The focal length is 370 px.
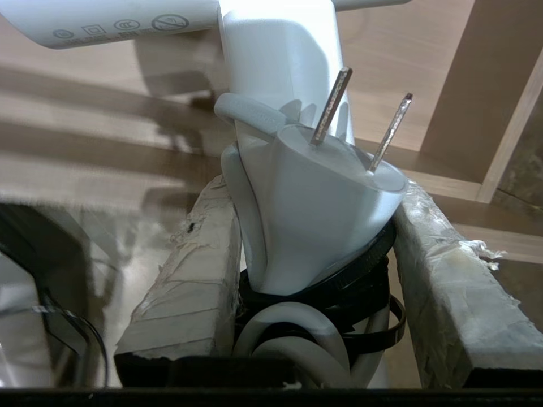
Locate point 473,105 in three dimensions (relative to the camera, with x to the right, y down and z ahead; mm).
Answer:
(217, -105, 384)

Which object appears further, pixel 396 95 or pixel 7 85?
pixel 396 95

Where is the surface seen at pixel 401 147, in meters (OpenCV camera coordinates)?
(0.159, -0.068, 0.441)

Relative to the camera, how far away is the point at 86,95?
1.090 ft

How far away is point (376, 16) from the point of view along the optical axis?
1.251 feet

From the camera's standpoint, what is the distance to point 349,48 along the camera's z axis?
390 millimetres

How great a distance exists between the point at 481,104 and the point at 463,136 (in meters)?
0.037

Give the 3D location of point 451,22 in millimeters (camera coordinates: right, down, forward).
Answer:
(201, -202, 400)

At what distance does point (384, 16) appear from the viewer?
38.4 cm

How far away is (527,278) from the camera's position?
0.421 meters

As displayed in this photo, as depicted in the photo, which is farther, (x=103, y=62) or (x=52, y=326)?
(x=52, y=326)

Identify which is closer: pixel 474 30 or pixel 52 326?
pixel 474 30

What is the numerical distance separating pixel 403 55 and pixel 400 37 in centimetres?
2.0

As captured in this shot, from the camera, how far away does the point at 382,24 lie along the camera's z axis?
1.272ft

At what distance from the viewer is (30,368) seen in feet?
1.686

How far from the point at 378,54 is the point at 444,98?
99 millimetres

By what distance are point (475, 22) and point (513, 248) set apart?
25.9 centimetres

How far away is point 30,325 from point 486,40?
65.4cm

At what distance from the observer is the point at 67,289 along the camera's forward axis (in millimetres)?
559

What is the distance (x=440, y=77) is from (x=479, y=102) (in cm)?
6.7

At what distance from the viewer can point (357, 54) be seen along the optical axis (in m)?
0.394
